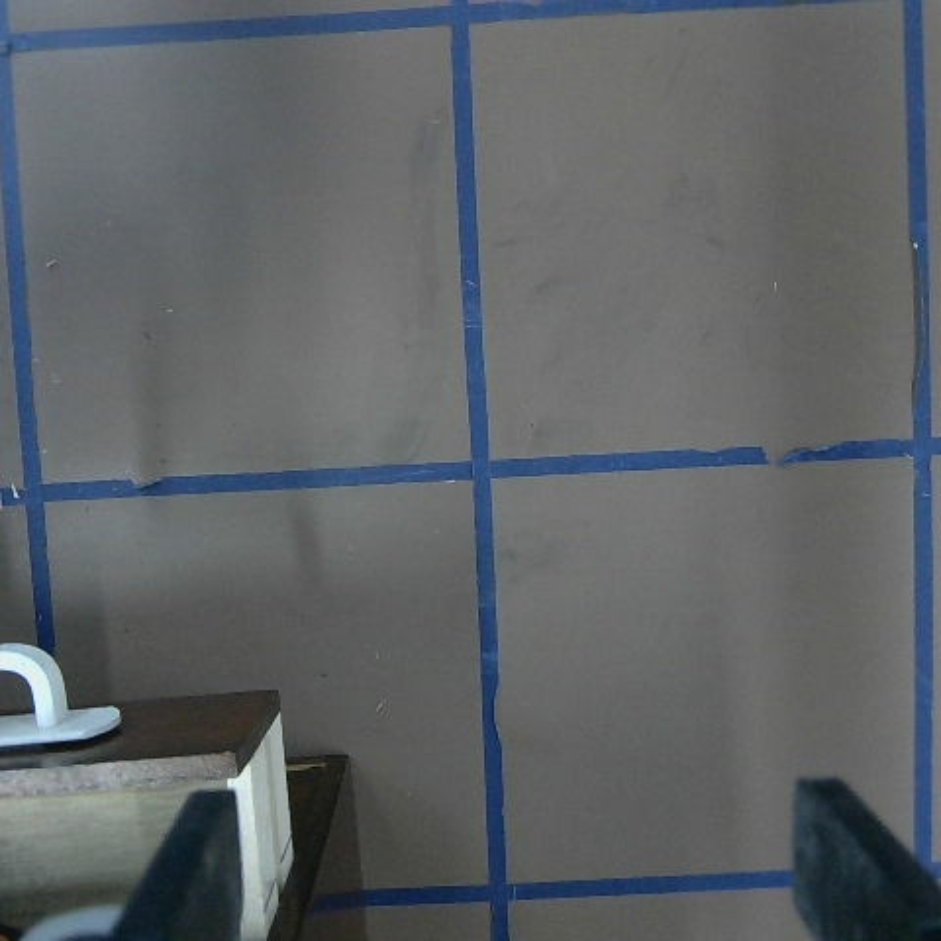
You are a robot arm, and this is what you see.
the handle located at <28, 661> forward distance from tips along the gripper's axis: 211 mm.
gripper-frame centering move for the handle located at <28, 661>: Left: 186 mm, down: 42 mm.
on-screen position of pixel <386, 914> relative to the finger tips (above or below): Below.
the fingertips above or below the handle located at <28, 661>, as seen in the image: Below.
